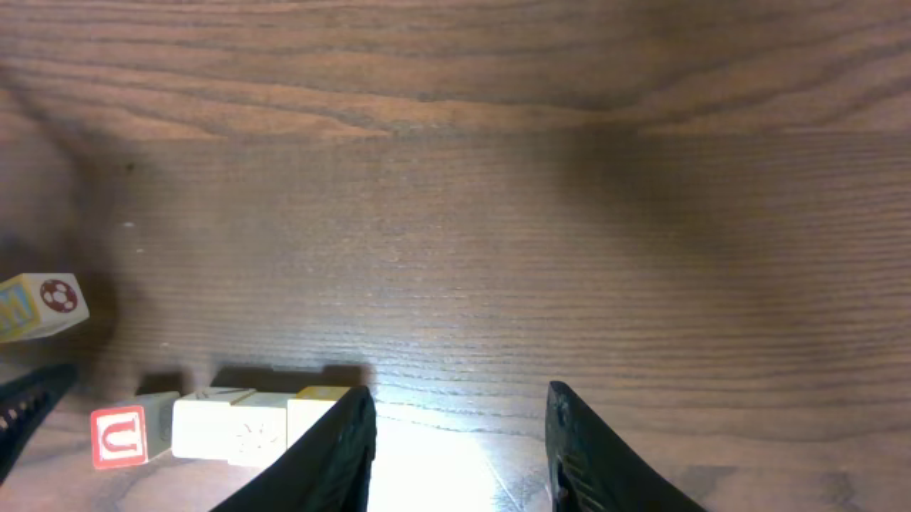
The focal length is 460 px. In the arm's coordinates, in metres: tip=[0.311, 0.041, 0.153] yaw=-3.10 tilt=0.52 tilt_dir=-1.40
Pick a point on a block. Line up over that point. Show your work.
Block: pixel (43, 300)
Spot straight below the gripper: (473, 342)
Gap right in the picture ≈ -0.241 m
Gap up in the picture ≈ 0.020 m
Picture right, in the arm's axes = (cos(yaw), sin(yaw)) = (cos(-3.10), sin(-3.10)) = (-0.999, -0.042)
Picture up, in the arm's axes = (-sin(yaw), cos(yaw)) = (0.042, -0.999)
Move = gap right × picture right + gap up × picture up = -0.241 × (-0.999, -0.042) + 0.020 × (0.042, -0.999) = (0.242, -0.010) m
Goal = tip + move = (0.311, 0.041) + (0.242, -0.010) = (0.553, 0.031) m
Length of the move = √(0.242² + (-0.010)²) = 0.242 m
Already lined up (within 0.02 m)? 0.242 ≥ 0.02, so no
